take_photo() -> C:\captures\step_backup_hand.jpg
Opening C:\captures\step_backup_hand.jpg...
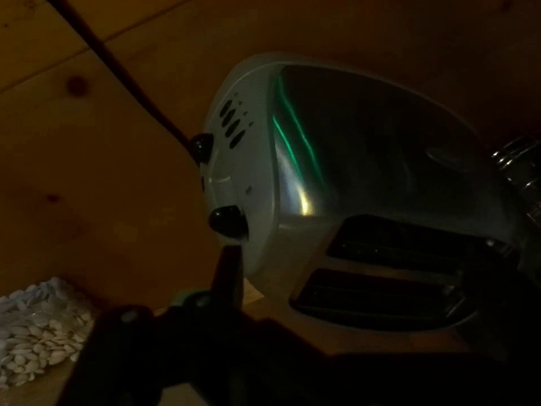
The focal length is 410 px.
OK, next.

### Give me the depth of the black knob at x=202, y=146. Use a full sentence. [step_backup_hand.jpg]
The distance from the camera to the black knob at x=202, y=146 is 32.3 centimeters.

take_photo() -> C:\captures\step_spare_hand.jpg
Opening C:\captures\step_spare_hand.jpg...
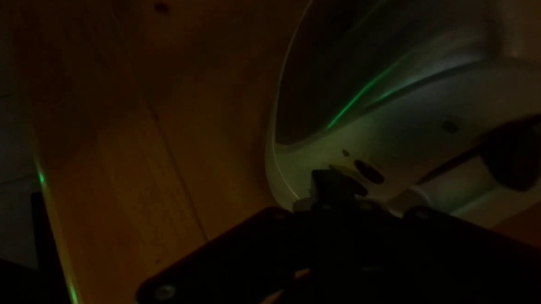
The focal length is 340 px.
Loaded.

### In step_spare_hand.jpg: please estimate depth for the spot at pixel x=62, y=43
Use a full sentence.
Measured from the camera, the spot at pixel x=62, y=43 is 27.0 centimeters away.

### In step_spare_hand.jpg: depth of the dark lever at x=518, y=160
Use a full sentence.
The camera sees the dark lever at x=518, y=160 at a depth of 12.8 centimeters.

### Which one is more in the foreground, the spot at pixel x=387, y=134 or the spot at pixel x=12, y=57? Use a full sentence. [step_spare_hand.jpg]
Of the spot at pixel x=387, y=134 and the spot at pixel x=12, y=57, the shallower in depth is the spot at pixel x=387, y=134.

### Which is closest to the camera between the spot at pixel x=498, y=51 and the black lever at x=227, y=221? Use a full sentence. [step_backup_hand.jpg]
Of the spot at pixel x=498, y=51 and the black lever at x=227, y=221, the one in front from the camera's view is the black lever at x=227, y=221.

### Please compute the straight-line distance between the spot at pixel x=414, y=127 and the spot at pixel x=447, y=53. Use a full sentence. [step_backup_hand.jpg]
The estimated distance from the spot at pixel x=447, y=53 to the spot at pixel x=414, y=127 is 12.5 centimeters.

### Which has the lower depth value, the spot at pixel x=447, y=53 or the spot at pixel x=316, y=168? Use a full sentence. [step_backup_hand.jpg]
Between the spot at pixel x=447, y=53 and the spot at pixel x=316, y=168, the one that comes first in depth is the spot at pixel x=316, y=168.

